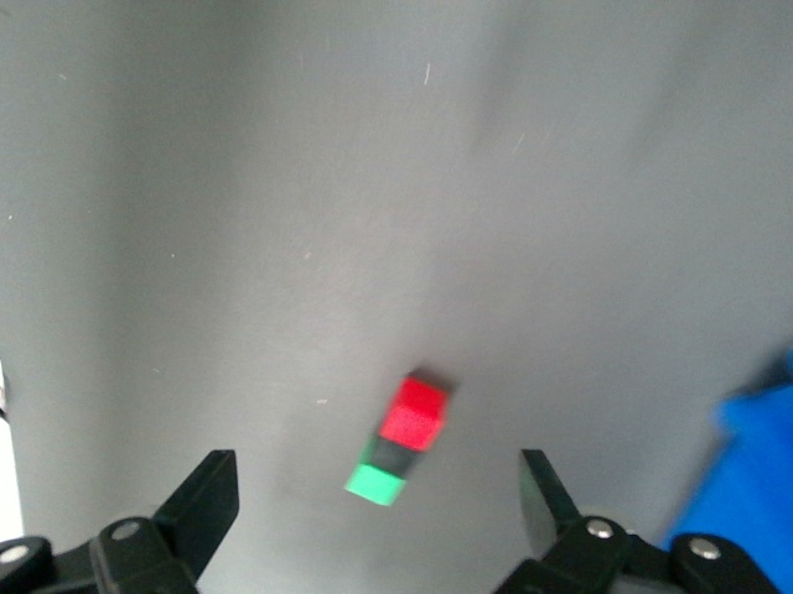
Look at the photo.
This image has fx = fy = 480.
Query: Could you estimate how far the green cube is from the camera?
1. 10.0 inches
2. 6.4 inches
3. 24.9 inches
4. 15.8 inches
Result: 4
Query: What length does the green cube have?
1. 2.6 inches
2. 1.6 inches
3. 4.0 inches
4. 6.2 inches
Result: 2
